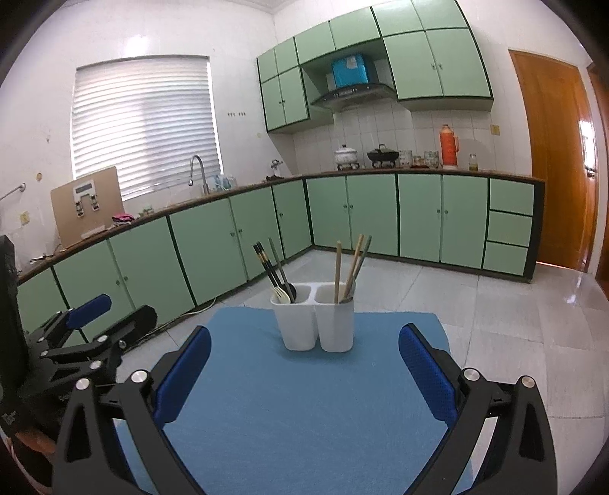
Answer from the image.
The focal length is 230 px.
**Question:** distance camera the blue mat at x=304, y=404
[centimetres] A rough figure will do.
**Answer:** That's 33 centimetres.

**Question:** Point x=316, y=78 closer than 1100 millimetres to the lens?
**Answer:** No.

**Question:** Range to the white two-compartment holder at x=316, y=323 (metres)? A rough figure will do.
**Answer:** The camera is 0.44 metres from the white two-compartment holder at x=316, y=323.

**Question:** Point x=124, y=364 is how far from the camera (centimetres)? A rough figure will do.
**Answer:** Looks like 104 centimetres.

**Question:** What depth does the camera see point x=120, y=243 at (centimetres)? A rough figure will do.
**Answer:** It's 109 centimetres away.

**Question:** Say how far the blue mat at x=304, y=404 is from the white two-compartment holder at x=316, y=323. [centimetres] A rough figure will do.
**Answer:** My estimate is 16 centimetres.

